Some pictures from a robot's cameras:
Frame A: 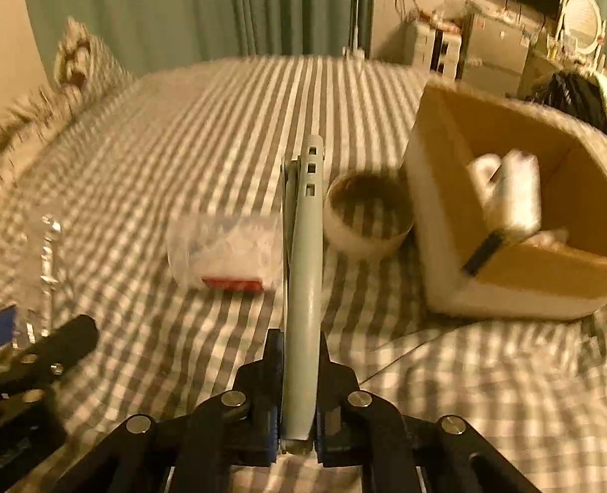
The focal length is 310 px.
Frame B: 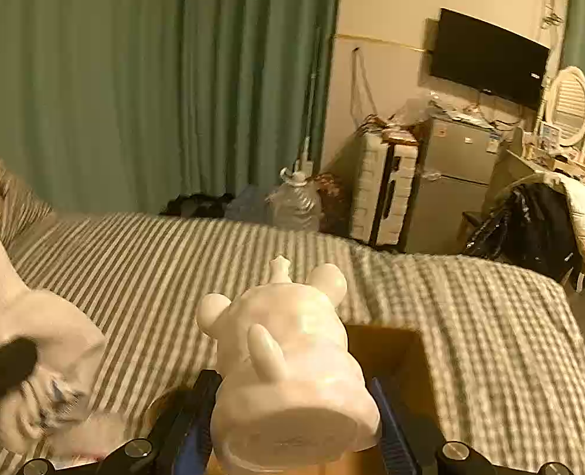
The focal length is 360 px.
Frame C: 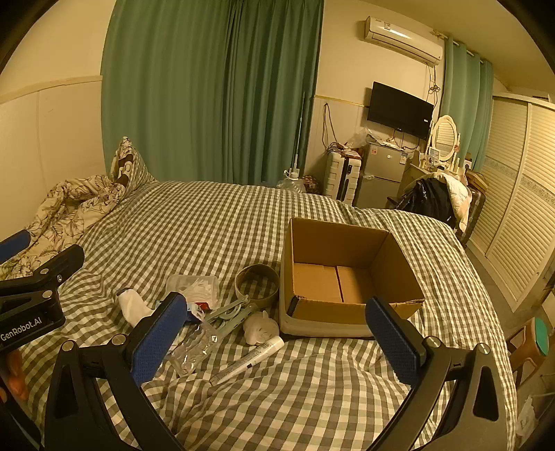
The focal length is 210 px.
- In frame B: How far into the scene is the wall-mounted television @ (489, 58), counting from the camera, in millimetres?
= 1694
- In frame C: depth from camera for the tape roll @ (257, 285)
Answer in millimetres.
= 400
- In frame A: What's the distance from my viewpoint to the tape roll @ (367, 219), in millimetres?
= 286
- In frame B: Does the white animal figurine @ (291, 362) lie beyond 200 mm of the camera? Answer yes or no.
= No.
